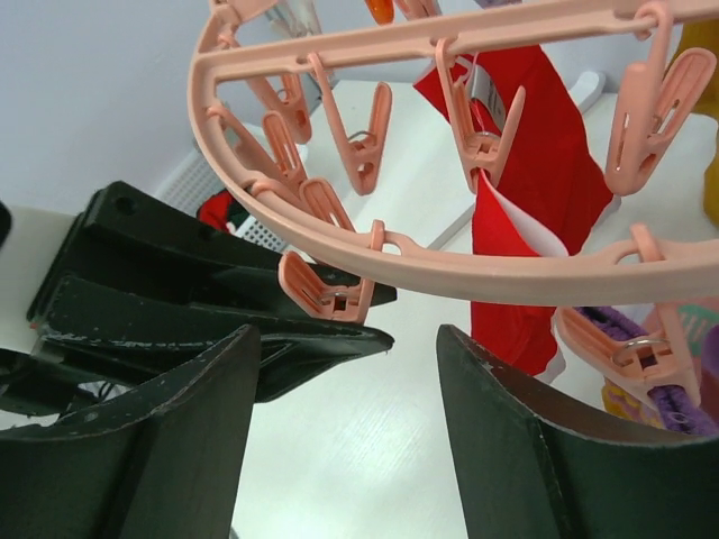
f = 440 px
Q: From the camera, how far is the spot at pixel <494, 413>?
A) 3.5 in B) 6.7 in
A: A)
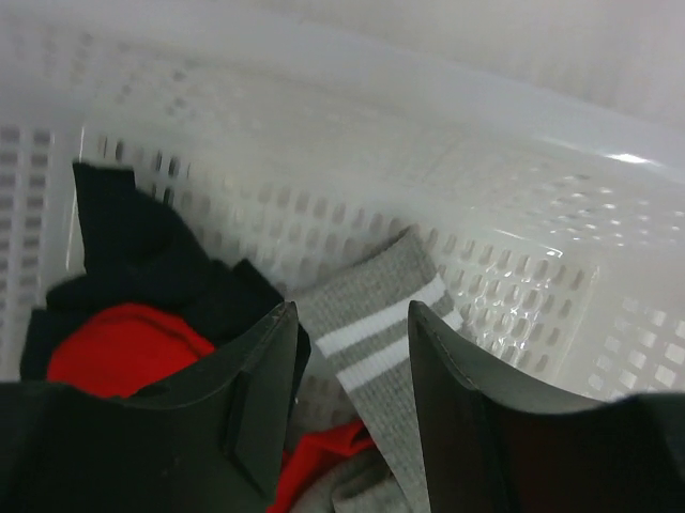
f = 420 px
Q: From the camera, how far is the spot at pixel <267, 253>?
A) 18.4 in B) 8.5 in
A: B)
